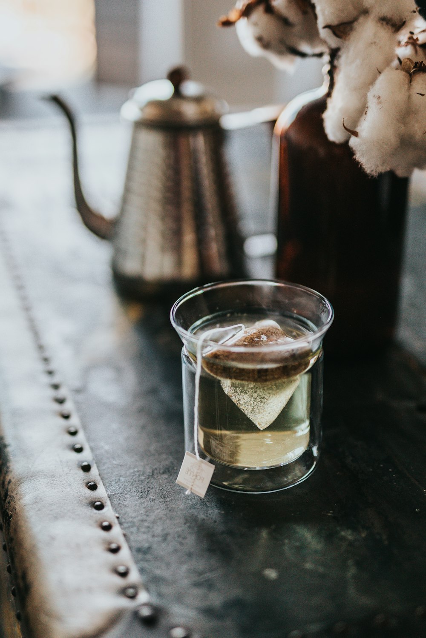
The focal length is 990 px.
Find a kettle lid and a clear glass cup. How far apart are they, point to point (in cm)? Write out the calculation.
Kettle lid: pixel (173, 102), depth ≈ 72.1 cm
Clear glass cup: pixel (253, 381), depth ≈ 52.0 cm
Gap in the image plane ≈ 19.6 cm
Depth gap = 72.1 − 52.0 = 20.1 cm
Total distance = √(gap in the image plane² + depth gap²) = √(19.6² + 20.1²) = 28.1 cm
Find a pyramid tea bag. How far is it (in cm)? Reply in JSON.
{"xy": [262, 376], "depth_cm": 51.8}
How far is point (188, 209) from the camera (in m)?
0.730
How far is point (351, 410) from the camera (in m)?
0.618
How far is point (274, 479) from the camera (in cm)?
54.4
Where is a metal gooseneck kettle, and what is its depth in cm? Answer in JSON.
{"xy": [169, 192], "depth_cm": 72.7}
